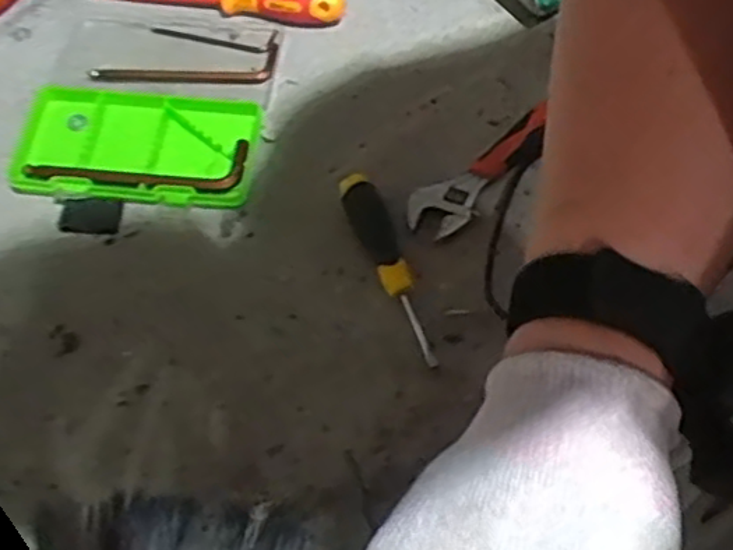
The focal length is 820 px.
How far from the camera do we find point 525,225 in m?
0.626

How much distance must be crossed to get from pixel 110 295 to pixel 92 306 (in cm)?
1.5

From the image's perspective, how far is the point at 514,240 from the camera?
616 mm

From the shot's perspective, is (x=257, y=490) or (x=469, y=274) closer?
(x=257, y=490)

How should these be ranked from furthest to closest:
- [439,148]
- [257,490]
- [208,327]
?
[439,148] > [208,327] > [257,490]

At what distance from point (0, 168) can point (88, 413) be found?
0.232 m

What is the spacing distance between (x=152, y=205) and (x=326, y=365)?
191 millimetres

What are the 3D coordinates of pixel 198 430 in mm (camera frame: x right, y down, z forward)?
(-113, 106, 563)

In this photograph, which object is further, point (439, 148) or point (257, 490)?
point (439, 148)

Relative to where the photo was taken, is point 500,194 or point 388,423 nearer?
point 388,423

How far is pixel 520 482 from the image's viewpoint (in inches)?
8.32

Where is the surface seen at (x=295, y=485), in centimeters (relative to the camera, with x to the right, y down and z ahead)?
(-4.6, 13.7, 53.8)

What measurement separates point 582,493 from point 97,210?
0.520 metres

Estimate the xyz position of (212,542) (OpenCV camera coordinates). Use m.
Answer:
(-0.047, 0.082, 0.255)

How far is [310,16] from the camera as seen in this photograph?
2.368 ft

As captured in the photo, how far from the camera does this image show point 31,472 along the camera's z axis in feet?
1.806

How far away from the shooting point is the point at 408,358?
576mm

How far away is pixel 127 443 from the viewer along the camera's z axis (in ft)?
1.842

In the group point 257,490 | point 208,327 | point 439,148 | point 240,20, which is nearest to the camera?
point 257,490

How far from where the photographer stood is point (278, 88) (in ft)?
2.302

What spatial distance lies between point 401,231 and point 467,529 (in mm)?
421

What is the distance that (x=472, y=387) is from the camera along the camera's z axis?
0.558m

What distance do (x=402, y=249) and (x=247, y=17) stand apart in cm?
28.2
